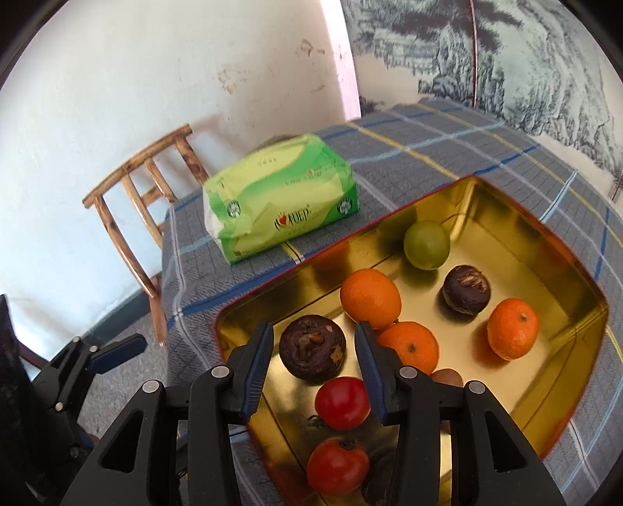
Which of the point at (201, 252) and the green fruit at (426, 245) is at the greater distance from the camera? The point at (201, 252)
What's the range from the camera to the point at (293, 329), in meters? Approx. 0.140 m
Please compare the point at (432, 288) and the point at (199, 197) and say which is nearer to the camera. The point at (432, 288)
The point at (237, 156) is how far from the green fruit at (426, 245), in meters? Approx. 0.858 m
For the log: distance between the point at (374, 381) and the point at (199, 197), in meters? Approx. 0.328 m
In this picture, how far from the camera is the point at (237, 156), in meters? Approx. 0.820 m
How far away from the viewer does the point at (374, 381) sit, in meters? Approx. 0.077 m
Say how far the point at (201, 252) is from the point at (293, 329). (Unit: meters) Approx. 0.154 m
